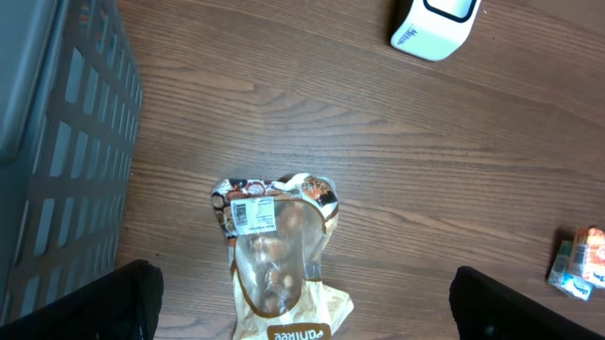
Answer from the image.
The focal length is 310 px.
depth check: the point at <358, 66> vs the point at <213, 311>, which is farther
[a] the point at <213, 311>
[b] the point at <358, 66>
b
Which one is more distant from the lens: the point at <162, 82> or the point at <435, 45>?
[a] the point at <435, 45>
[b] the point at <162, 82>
a
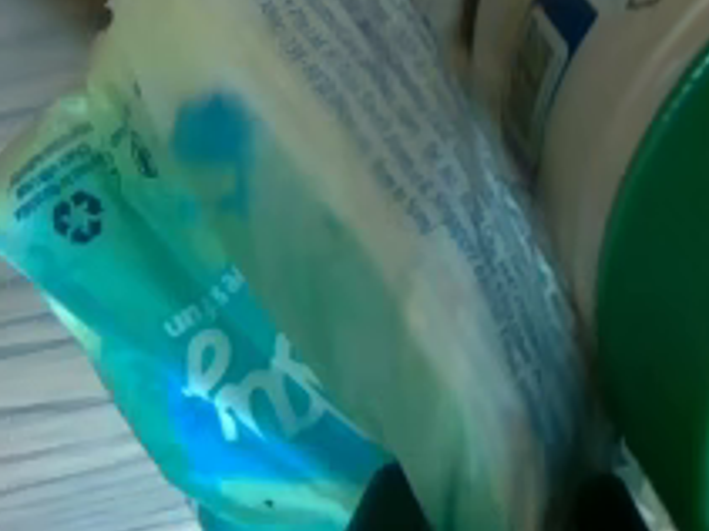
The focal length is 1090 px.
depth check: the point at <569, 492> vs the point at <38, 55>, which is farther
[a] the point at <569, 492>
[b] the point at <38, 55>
b
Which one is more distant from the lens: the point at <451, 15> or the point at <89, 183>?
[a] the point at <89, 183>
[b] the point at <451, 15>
b
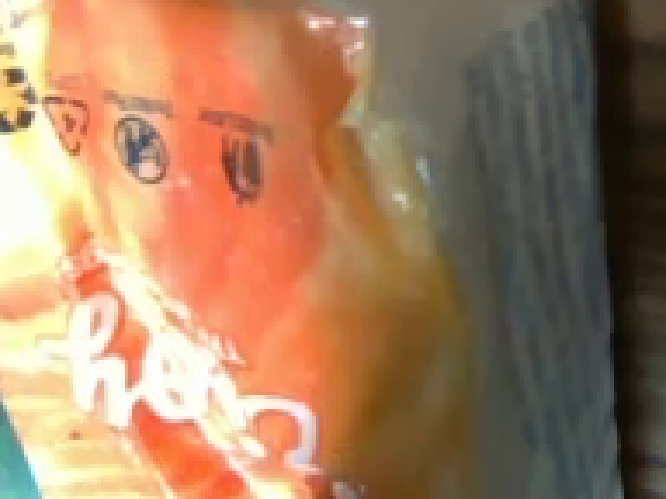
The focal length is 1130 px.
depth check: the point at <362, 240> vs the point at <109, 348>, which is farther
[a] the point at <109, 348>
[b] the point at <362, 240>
a
